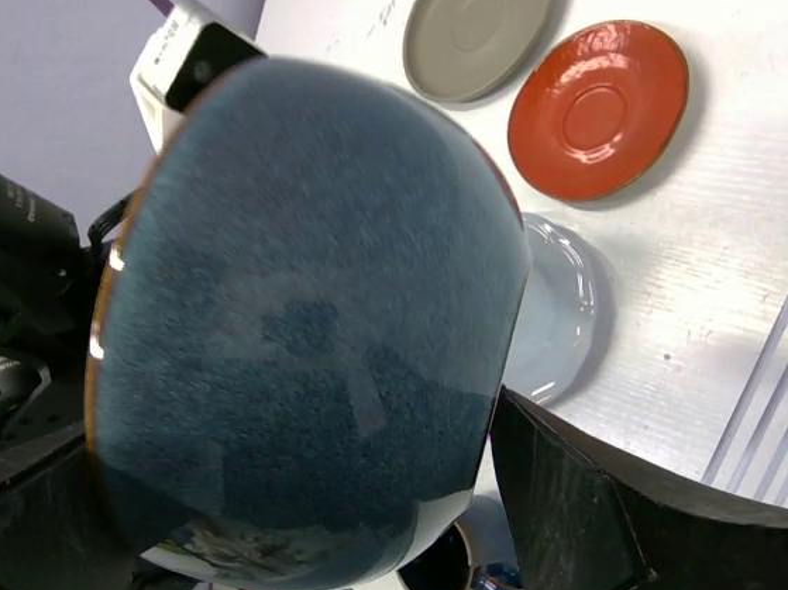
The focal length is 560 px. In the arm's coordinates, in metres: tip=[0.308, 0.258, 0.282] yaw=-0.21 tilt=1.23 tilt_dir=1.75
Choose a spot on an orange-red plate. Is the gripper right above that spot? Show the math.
Orange-red plate: at (598, 110)
Where the gripper would land: (670, 422)
Offset right in the image ≈ -0.018 m
Offset up in the image ≈ 0.207 m
Image right, in the arm's axes = (cos(yaw), sin(yaw)) = (cos(-0.21), sin(-0.21)) = (0.978, -0.208)
Image up, in the arm's axes = (-sin(yaw), cos(yaw)) = (0.208, 0.978)
Move = offset right × image right + offset up × image up = -0.018 × (0.978, -0.208) + 0.207 × (0.208, 0.978) = (0.025, 0.206) m
Goal = tip + move = (0.308, 0.258) + (0.025, 0.206) = (0.333, 0.464) m
Distance to move = √(0.025² + 0.206²) = 0.208 m
Lined up (within 0.02 m)? 0.208 ≥ 0.02, so no
